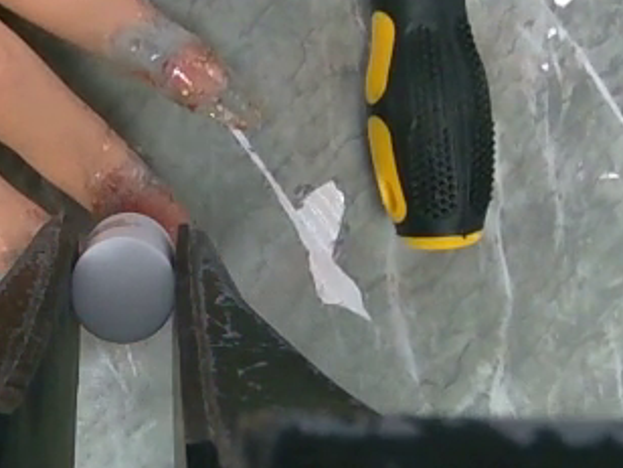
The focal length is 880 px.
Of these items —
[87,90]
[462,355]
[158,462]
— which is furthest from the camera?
[462,355]

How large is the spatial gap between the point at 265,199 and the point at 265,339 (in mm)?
98

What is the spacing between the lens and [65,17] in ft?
0.506

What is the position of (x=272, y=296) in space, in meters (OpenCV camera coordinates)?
(-0.009, 0.014, 0.197)

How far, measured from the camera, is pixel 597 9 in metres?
0.216

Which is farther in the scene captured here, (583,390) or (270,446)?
(583,390)

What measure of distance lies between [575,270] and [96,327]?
139mm

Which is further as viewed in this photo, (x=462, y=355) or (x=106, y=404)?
(x=462, y=355)

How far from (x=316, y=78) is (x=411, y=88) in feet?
0.078

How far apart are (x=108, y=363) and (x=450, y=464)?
0.158 m

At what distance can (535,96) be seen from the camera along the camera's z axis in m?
0.214

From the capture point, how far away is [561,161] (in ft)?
0.721

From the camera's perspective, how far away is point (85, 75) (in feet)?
0.565

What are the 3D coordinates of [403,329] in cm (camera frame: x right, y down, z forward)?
(2.0, 2.1, 21.2)

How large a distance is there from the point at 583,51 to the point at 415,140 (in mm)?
63

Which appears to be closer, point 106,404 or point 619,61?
point 106,404

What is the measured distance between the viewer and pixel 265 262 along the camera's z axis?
19.5 cm

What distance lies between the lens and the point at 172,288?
4.92 inches

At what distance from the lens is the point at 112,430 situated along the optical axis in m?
0.189

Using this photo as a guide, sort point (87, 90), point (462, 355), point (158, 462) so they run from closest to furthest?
point (87, 90) → point (158, 462) → point (462, 355)

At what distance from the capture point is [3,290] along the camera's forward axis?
10.5 centimetres

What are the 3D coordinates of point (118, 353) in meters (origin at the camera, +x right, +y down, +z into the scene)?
(-0.042, 0.025, 0.186)

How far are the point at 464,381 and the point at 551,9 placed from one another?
9.0 cm
